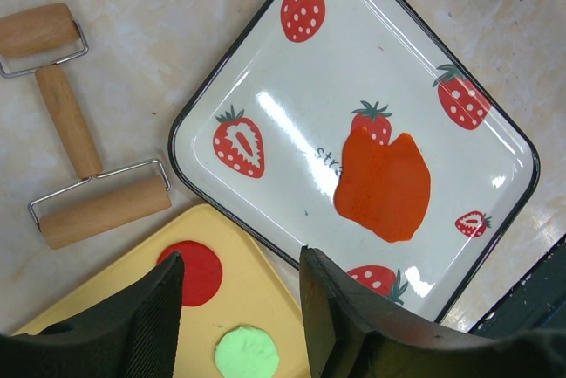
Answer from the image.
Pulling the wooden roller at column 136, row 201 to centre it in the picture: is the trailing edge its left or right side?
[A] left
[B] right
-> A
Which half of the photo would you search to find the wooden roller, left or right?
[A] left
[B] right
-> A
